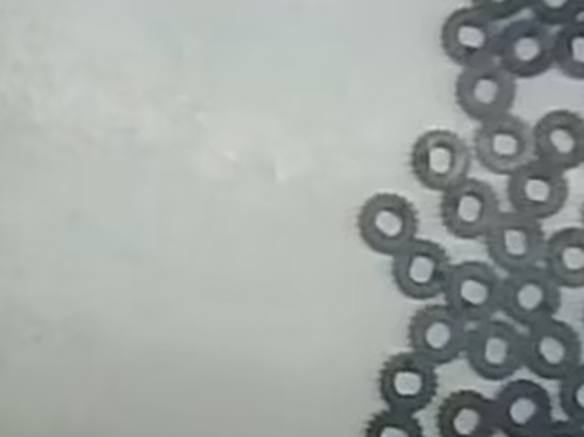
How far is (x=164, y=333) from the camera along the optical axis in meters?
0.237

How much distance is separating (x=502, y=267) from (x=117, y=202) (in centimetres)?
7.0

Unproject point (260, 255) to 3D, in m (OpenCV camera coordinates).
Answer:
(-0.006, 0.007, 0.240)

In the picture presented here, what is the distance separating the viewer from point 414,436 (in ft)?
0.782

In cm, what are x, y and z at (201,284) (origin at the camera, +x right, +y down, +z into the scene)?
(-1.6, 1.2, 23.8)

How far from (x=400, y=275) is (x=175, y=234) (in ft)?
0.134

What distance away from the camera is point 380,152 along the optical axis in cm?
24.1

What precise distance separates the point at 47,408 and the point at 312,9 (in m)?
0.086

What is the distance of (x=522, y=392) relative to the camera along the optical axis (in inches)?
9.49

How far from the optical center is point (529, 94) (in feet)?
0.804

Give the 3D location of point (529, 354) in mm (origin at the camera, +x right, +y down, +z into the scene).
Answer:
(42, 24, 242)

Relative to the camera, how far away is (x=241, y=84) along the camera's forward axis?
241mm

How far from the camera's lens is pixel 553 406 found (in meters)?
0.241

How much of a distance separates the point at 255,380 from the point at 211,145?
43 millimetres

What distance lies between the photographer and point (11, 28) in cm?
23.6

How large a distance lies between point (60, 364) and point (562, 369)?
0.090 meters

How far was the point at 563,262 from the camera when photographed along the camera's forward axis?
24.4cm
